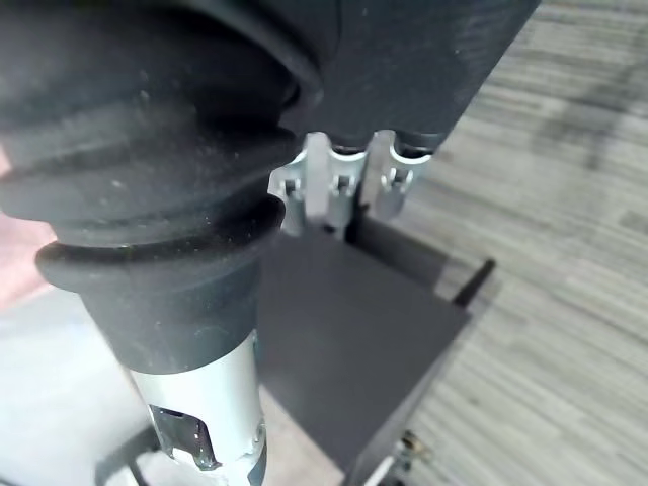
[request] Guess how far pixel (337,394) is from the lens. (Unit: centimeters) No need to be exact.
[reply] Around 43 centimeters.
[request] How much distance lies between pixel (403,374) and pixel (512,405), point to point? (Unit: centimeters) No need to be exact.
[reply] Around 71 centimeters.
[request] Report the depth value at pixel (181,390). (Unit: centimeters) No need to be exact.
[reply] Around 7 centimeters.
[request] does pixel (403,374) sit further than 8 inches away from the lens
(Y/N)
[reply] Y.
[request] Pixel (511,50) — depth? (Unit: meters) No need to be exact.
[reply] Around 0.53 meters.
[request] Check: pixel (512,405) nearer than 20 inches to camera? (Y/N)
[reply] N.
